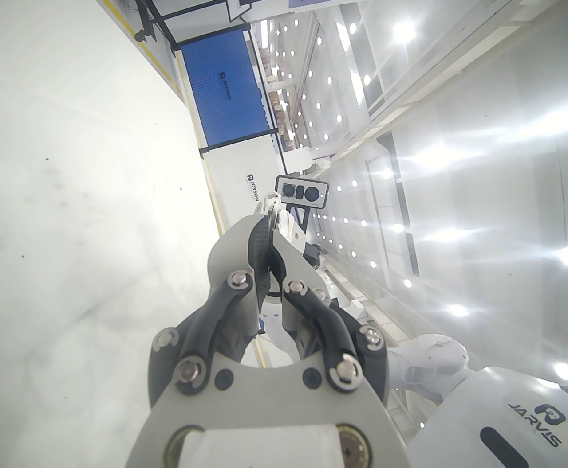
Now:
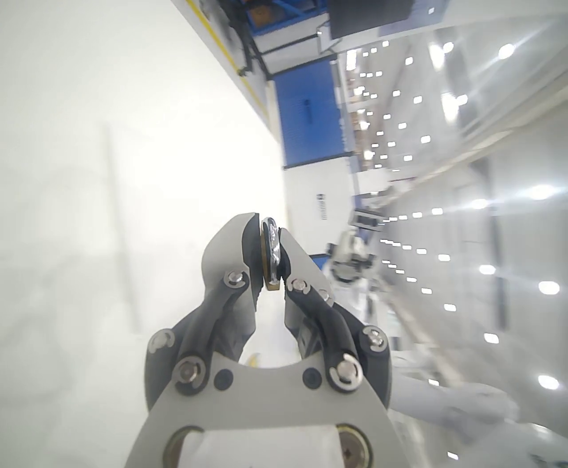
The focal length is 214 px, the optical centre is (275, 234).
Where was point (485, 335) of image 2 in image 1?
[403, 281]
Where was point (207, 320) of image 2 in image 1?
on the gripper
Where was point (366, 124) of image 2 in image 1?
[285, 104]
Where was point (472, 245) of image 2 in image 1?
[384, 209]
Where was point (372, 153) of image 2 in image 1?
[294, 133]
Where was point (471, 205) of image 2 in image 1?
[380, 175]
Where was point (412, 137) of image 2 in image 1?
[327, 116]
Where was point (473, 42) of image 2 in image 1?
[375, 22]
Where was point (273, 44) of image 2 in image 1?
[174, 8]
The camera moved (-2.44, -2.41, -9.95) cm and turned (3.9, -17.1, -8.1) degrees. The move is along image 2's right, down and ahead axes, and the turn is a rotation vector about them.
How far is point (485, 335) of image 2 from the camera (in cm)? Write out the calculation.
Same point in image 1: (403, 281)
Lens distortion: too large to triangulate
Estimated depth ≈ 391.0 cm
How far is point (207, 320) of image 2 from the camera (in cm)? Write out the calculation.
Same point in image 1: it moves with the camera, so can't triangulate
Estimated depth ≈ 7.2 cm
